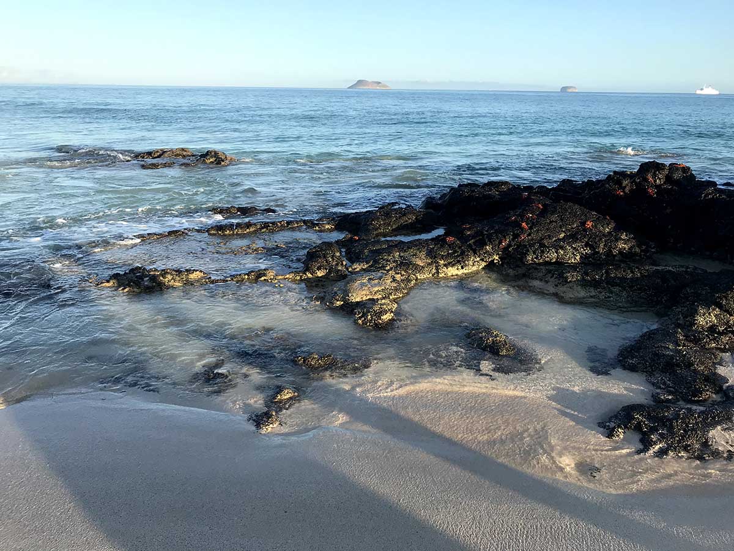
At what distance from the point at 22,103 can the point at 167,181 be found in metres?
56.8

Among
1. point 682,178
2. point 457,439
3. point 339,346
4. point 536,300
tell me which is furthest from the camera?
point 682,178

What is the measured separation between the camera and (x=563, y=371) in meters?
5.91

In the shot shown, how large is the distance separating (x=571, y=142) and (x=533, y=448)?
98.8 ft

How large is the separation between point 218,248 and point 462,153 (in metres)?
17.8

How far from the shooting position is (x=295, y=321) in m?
7.16

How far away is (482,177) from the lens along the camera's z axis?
63.5 ft

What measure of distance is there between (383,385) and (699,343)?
154 inches

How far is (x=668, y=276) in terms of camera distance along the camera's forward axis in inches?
309

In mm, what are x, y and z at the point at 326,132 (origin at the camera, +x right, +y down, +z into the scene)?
(-2765, -9857, 35219)

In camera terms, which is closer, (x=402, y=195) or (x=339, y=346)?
(x=339, y=346)

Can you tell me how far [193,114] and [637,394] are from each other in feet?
172

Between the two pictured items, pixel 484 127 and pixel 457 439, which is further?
pixel 484 127

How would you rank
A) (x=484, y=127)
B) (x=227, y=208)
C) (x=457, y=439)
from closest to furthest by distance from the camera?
1. (x=457, y=439)
2. (x=227, y=208)
3. (x=484, y=127)

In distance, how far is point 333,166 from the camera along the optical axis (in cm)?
2188

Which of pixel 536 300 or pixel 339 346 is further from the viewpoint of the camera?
pixel 536 300

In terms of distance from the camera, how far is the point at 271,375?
19.1ft

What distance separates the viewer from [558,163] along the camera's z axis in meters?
22.6

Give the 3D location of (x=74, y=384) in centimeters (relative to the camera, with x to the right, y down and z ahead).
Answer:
(-322, 120, 563)

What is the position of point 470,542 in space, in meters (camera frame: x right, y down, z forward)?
(0.75, 1.92, 3.68)

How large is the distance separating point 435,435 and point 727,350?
394cm

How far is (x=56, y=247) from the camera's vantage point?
1043cm

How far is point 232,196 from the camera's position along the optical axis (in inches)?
623
